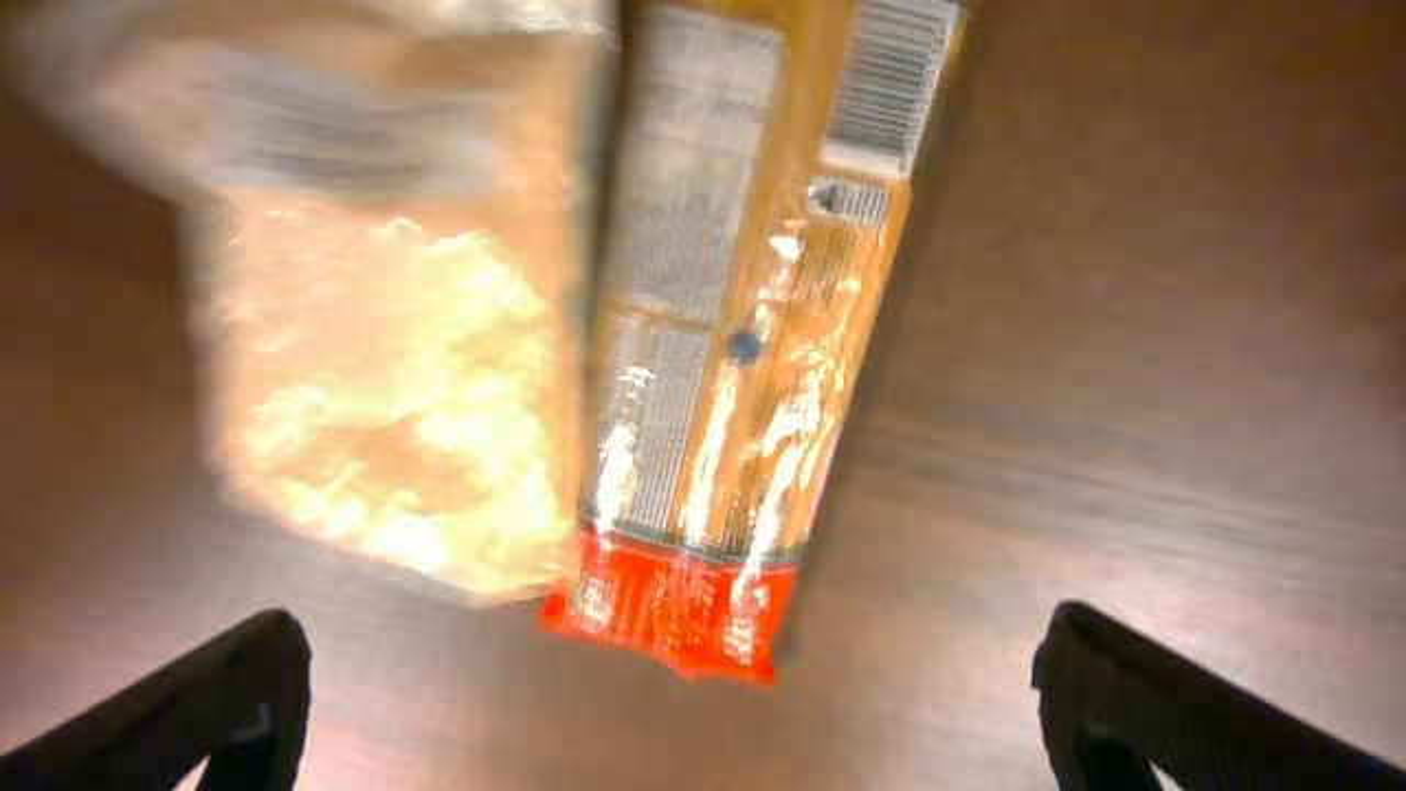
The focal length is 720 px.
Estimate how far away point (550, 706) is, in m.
0.326
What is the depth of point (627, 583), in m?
0.261
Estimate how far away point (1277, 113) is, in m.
0.208
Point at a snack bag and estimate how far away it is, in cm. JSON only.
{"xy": [783, 86], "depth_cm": 19.0}
